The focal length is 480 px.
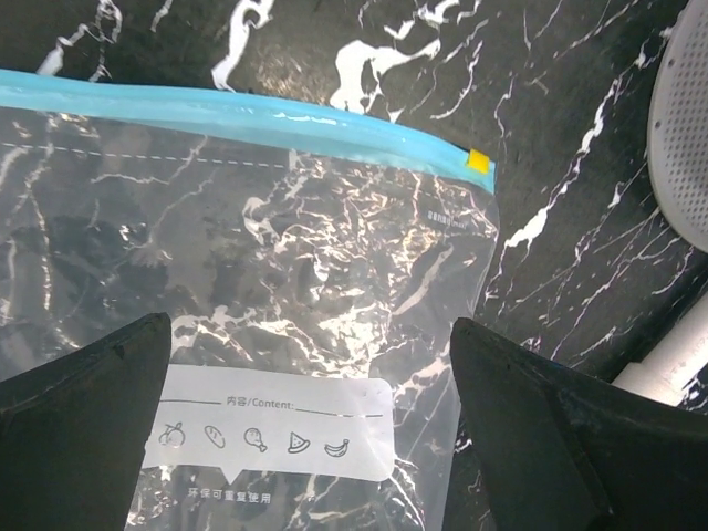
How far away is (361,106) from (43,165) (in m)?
0.141

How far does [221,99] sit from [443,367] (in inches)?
7.53

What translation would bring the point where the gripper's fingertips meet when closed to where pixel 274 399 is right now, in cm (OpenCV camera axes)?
(-3.0, 5.6, 11.5)

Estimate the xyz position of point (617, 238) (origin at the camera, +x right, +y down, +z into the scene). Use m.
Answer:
(0.152, -0.016, 0.288)

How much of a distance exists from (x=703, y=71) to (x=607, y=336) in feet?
0.512

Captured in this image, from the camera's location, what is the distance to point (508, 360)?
0.111 meters

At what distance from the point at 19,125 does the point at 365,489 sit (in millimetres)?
275

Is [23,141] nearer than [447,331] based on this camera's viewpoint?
Yes

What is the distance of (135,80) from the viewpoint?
19.1 cm

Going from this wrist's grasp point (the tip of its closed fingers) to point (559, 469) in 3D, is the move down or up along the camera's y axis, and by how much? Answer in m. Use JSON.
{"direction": "down", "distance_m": 0.017}

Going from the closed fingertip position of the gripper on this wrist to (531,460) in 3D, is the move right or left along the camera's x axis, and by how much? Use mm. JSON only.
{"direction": "right", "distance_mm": 50}

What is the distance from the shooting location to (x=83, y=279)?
0.696 feet

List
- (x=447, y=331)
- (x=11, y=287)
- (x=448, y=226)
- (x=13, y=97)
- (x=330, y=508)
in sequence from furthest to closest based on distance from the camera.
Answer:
(x=330, y=508) > (x=447, y=331) > (x=448, y=226) > (x=11, y=287) > (x=13, y=97)

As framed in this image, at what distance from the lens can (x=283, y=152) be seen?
0.716 ft

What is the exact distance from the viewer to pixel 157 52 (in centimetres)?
19.0

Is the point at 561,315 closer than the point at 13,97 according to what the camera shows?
No

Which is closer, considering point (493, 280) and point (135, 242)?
point (135, 242)

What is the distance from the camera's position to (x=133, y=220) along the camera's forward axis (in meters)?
0.210

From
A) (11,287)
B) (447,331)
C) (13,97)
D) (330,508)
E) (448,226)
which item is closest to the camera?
(13,97)

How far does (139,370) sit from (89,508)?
3.5 centimetres

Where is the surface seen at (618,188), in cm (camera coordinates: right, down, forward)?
(14.6, -4.3, 27.6)

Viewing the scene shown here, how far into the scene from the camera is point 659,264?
0.998 ft

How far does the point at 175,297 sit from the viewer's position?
0.746 feet

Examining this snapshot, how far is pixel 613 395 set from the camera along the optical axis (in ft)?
0.296

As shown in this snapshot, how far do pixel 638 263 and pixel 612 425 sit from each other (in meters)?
0.264

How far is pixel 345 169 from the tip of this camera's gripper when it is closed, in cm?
10.4

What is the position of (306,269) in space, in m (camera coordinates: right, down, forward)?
(-0.024, 0.002, 0.241)
